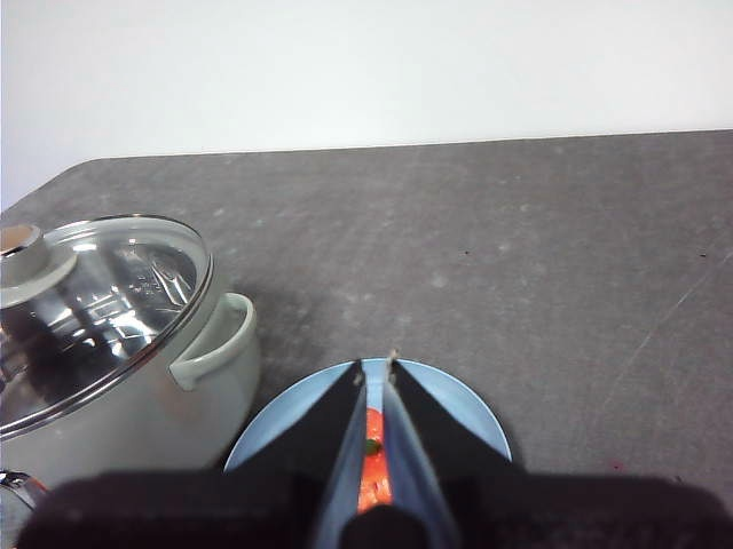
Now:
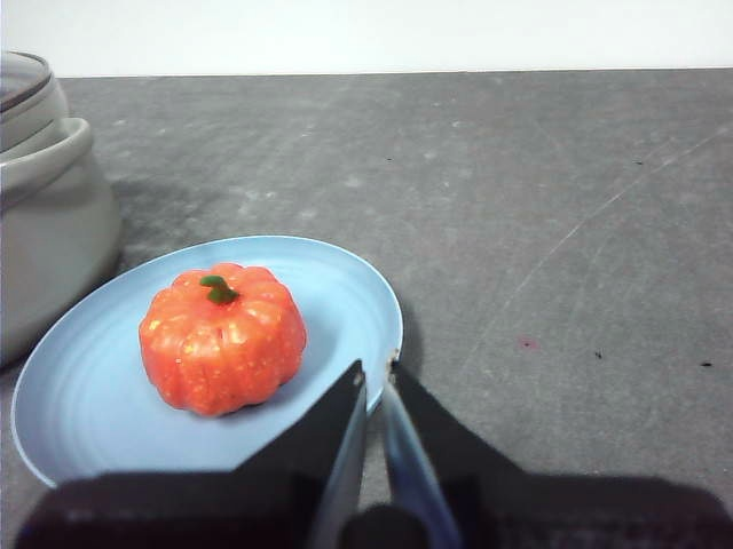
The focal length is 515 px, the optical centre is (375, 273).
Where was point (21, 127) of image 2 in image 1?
[204, 312]
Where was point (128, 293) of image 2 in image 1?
[276, 417]
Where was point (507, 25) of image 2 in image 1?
[565, 96]
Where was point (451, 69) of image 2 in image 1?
[511, 135]
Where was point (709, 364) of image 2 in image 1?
out of view
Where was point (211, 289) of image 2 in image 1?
hidden
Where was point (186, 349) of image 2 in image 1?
hidden
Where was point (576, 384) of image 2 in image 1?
hidden
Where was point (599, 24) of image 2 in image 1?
[655, 91]
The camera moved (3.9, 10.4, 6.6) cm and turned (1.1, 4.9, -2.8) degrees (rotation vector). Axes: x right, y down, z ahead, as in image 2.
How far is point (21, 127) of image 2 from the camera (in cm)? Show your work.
Same point in image 1: (204, 312)
Lens distortion: small
Without the rotation = (204, 312) rotated by (-1.1, -4.9, 2.8) degrees = (151, 314)
Shift in y = 314 − 127 = 187 px
Pixels from centre = 314 − 273 = 41 px
Depth = (focal length × move down − pixels from centre × move ahead) ÷ shift = (515 × 10.4 − 41 × 6.6) ÷ 187 = (5356 − 270.6) ÷ 187 = 5085.4 ÷ 187 = 27.2 cm
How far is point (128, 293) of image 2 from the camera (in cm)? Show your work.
Same point in image 1: (276, 417)
Lens distortion: small
Without the rotation = (276, 417) rotated by (-1.1, -4.9, 2.8) degrees = (221, 425)
Shift in y = 425 − 293 = 132 px
Pixels from centre = 425 − 273 = 152 px
Depth = (focal length × move down − pixels from centre × move ahead) ÷ shift = (515 × 10.4 − 152 × 6.6) ÷ 132 = (5356 − 1003.2) ÷ 132 = 4352.8 ÷ 132 = 33.0 cm
